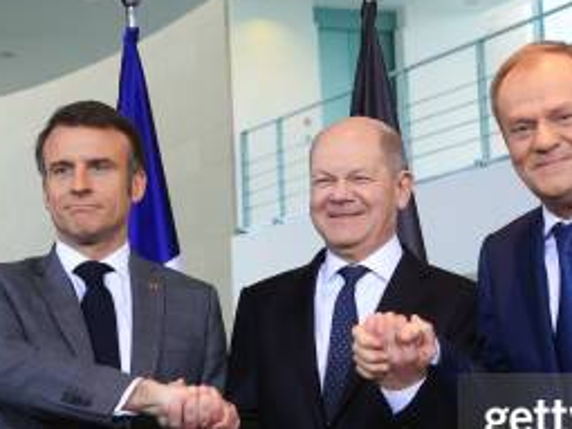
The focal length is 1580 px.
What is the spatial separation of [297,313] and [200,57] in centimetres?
1193

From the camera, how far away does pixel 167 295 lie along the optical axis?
2764 millimetres

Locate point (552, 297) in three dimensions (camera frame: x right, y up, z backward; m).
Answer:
(0.38, -0.12, -2.22)

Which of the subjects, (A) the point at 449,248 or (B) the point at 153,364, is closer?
(B) the point at 153,364

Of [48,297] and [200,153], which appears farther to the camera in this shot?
[200,153]

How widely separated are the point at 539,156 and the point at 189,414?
664 mm

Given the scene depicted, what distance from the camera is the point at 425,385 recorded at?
7.74 feet

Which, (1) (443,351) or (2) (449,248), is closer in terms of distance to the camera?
(1) (443,351)

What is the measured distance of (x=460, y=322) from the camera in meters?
2.60

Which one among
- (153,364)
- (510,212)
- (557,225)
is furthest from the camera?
(510,212)

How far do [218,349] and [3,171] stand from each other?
14.2m

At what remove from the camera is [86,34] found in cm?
816

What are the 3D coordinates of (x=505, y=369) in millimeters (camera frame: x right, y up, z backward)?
(316, -222, -2257)

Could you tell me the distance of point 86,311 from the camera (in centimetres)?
272

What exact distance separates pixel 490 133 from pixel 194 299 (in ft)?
34.8

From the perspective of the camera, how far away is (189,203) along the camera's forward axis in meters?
14.5

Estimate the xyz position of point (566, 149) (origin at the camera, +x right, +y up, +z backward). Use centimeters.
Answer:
(39, 9, -220)

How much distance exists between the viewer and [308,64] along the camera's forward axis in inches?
623

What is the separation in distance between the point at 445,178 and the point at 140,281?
900 cm

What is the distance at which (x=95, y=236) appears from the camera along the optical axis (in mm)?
2717

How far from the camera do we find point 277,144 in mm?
15166

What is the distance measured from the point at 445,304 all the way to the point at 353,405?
0.23 m

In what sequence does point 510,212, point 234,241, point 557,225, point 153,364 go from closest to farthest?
point 557,225, point 153,364, point 510,212, point 234,241
